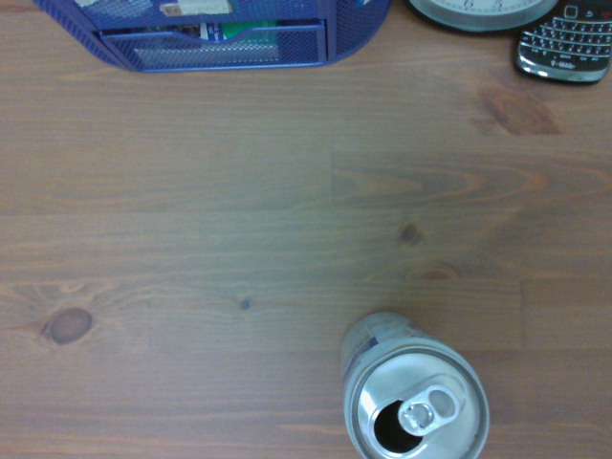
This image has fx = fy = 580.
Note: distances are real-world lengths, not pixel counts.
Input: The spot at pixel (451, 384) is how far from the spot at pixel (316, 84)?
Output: Close to 22.6 centimeters.
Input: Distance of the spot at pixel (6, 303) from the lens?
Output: Depth: 39.3 centimeters.
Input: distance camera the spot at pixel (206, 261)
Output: 37.9 centimeters, roughly.
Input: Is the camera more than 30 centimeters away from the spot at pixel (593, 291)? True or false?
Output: True
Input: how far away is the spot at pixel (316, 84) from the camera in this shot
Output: About 38.3 centimeters.
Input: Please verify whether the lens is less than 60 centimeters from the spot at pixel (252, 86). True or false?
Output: True
